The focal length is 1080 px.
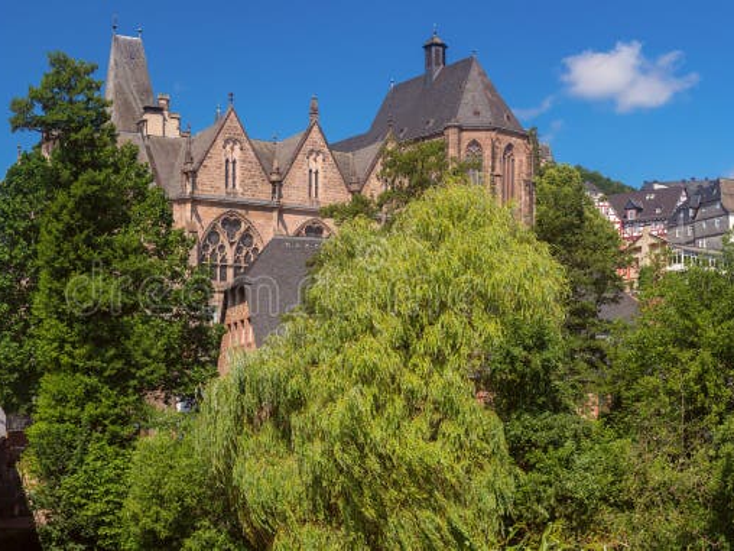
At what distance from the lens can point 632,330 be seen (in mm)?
32533

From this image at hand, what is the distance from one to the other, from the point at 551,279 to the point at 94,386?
1483cm

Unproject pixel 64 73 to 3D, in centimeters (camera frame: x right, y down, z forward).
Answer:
(-1025, -687, 3591)

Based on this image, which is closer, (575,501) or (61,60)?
(575,501)

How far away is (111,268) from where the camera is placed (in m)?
34.4

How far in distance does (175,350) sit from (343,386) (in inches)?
591

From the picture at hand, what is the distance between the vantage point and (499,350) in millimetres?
25108

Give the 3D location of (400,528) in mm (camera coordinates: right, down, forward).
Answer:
(665, 4997, 21413)

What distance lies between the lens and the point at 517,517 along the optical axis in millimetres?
25427

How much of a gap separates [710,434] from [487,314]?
704 centimetres

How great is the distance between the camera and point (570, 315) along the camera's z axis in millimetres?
36222

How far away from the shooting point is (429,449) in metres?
21.9

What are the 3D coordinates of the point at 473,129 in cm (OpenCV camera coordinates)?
(669, -923, 6892)

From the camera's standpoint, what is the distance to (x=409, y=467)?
2180 centimetres

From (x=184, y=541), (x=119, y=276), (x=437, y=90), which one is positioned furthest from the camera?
(x=437, y=90)

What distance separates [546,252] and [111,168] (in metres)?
15.6

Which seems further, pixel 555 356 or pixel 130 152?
pixel 130 152

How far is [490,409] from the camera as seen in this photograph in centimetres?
2455

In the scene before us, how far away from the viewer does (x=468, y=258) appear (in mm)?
25938

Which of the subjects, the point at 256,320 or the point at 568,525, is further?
the point at 256,320

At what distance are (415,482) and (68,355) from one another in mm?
15642

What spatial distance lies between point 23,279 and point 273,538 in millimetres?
20040

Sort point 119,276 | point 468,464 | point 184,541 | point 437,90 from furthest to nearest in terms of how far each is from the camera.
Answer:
point 437,90
point 119,276
point 184,541
point 468,464
